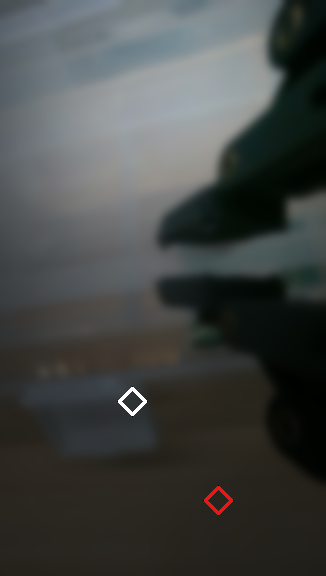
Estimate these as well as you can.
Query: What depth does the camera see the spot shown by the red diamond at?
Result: 0.199 m
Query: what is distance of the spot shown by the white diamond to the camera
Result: 0.161 m
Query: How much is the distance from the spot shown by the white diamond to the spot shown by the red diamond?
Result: 0.106 m
